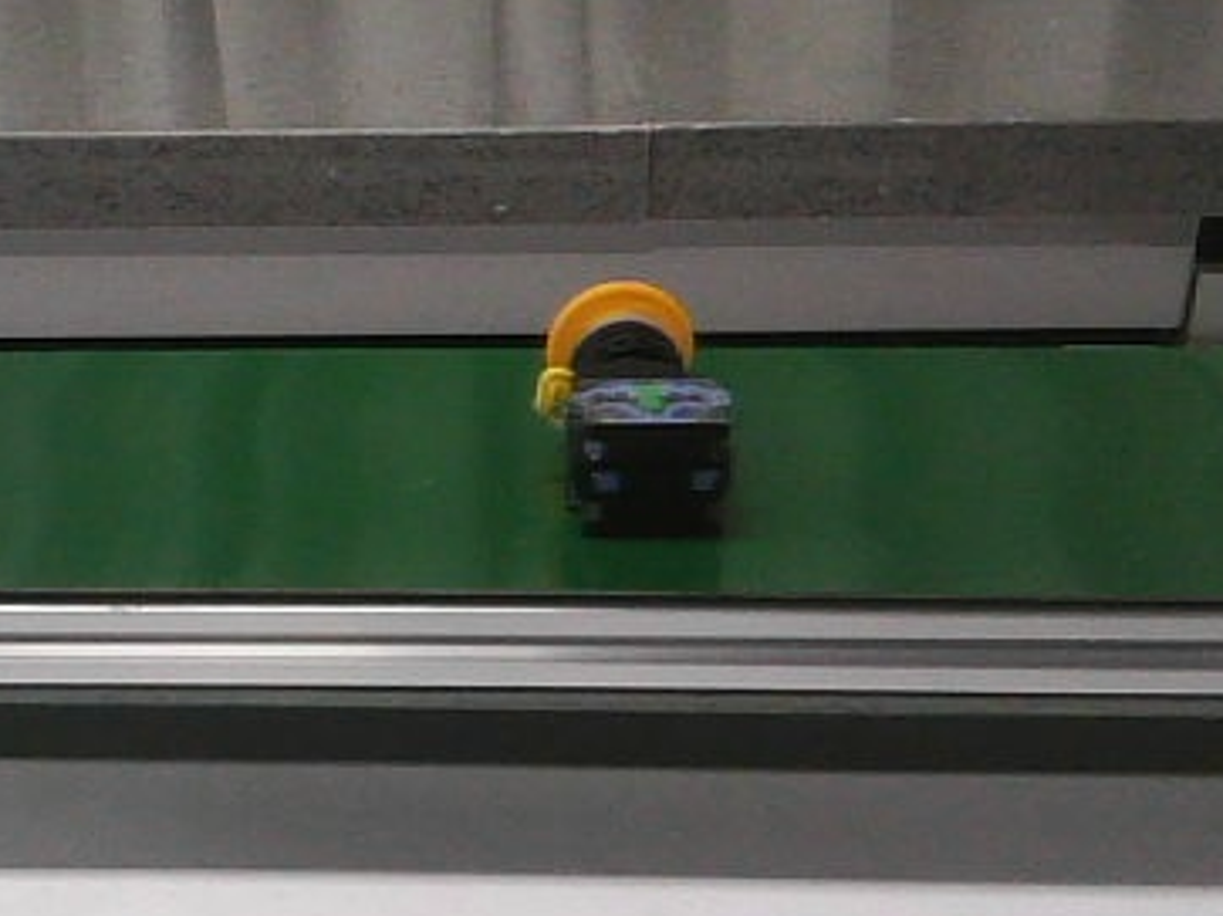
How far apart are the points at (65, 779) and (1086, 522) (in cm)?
25.0
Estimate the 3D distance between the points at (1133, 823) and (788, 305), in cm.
33.4
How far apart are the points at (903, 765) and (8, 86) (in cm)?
105.4
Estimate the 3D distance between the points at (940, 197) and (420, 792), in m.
0.371
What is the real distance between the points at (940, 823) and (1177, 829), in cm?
5.3
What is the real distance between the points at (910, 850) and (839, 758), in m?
0.037
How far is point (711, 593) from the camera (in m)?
0.354
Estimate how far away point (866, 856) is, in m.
0.381
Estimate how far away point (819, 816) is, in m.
0.394
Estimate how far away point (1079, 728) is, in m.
0.424
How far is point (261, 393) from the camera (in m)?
0.465
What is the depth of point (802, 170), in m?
0.643
